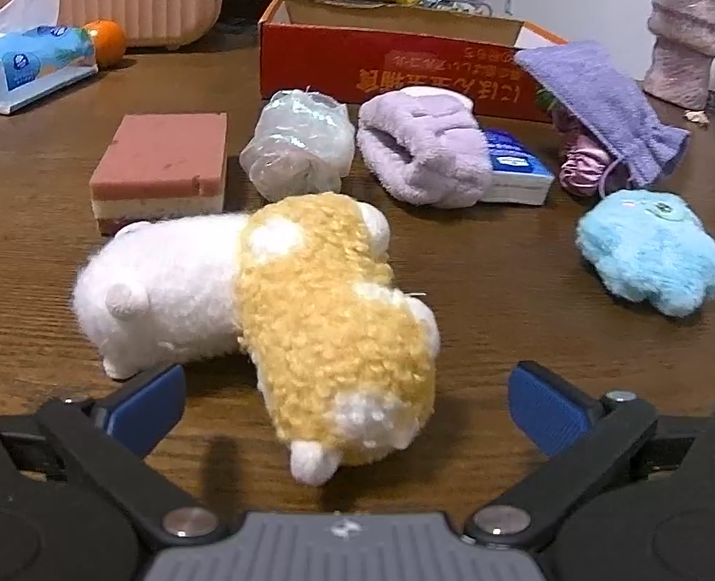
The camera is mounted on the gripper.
The camera depth at pixel (254, 422) is 18.4 centimeters.
The camera's distance to pixel (585, 330) comes out to 24.0 centimeters.
Measured from the camera, pixel (624, 20) is 111.7 centimeters away.
From the camera, pixel (6, 51) is more distant than pixel (428, 178) by 8.6 centimeters.
Pixel (556, 168) lies at roughly 39.7 centimeters from the camera.
The depth of pixel (408, 479) is 17.1 centimeters.
Pixel (585, 330) lies at a distance from pixel (428, 178) of about 11.9 centimeters.
